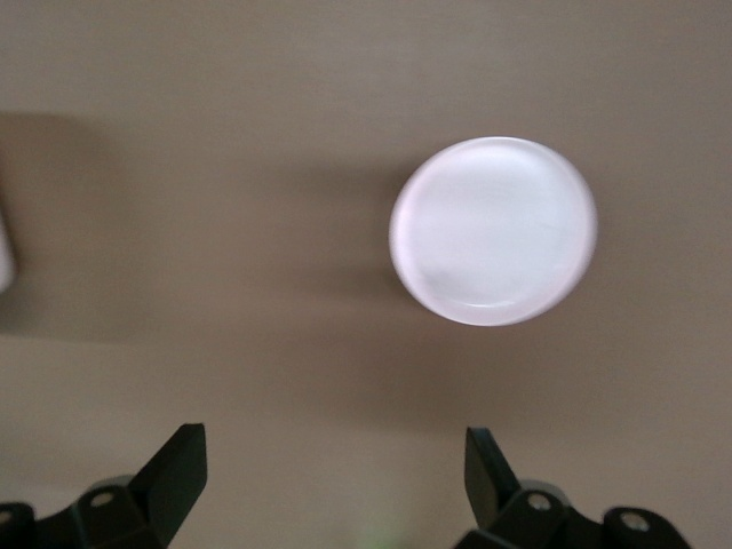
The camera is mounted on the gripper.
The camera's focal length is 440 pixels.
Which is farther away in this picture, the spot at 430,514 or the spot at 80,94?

spot at 430,514

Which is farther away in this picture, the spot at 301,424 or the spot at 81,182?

spot at 301,424

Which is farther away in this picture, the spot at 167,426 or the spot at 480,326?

spot at 167,426

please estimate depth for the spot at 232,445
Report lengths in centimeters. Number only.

55.8

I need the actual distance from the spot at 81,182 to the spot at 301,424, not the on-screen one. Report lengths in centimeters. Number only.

36.4

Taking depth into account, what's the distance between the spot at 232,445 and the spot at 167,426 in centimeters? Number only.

8.7

